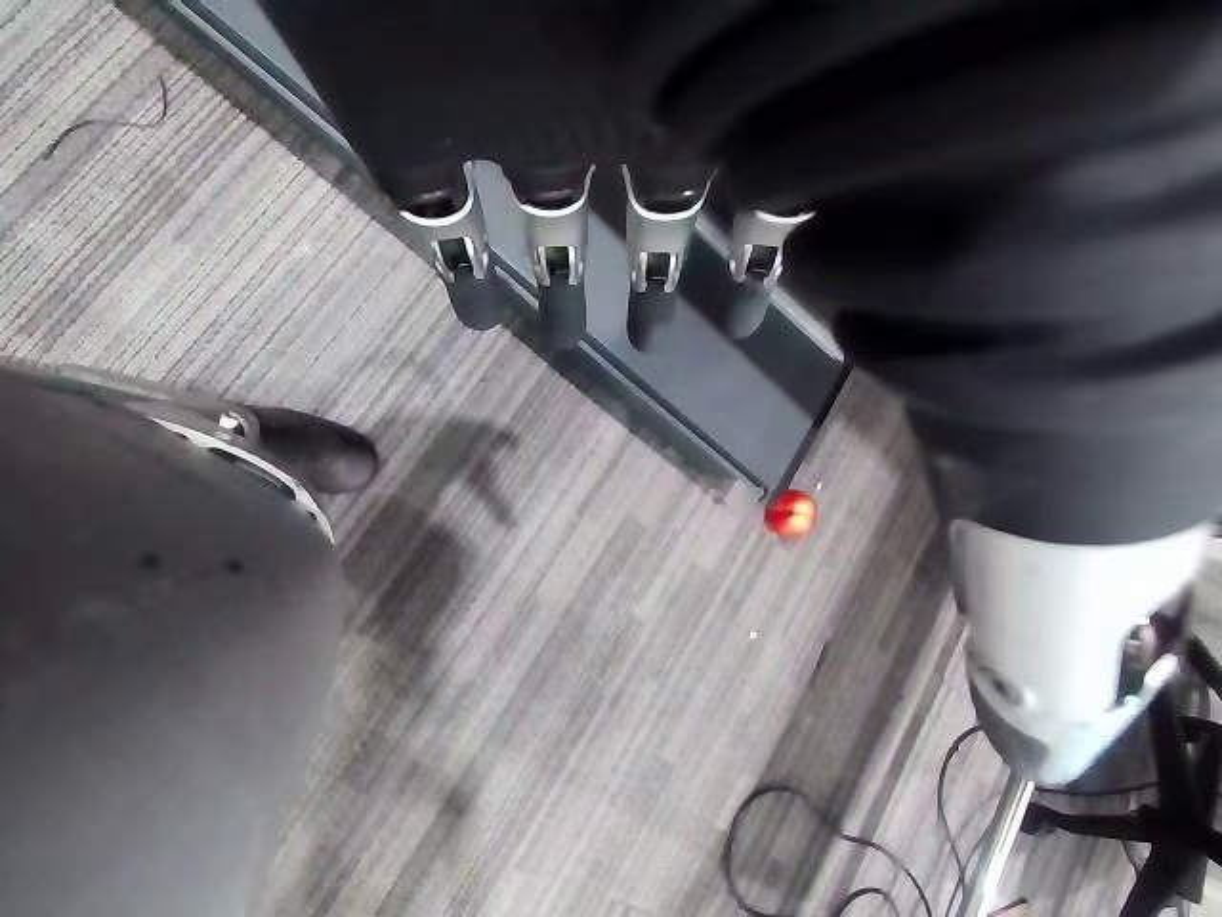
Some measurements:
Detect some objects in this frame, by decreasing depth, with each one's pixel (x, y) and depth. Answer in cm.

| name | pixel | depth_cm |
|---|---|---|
| black tripod | [1180, 833] | 76.1 |
| red ball | [793, 512] | 65.7 |

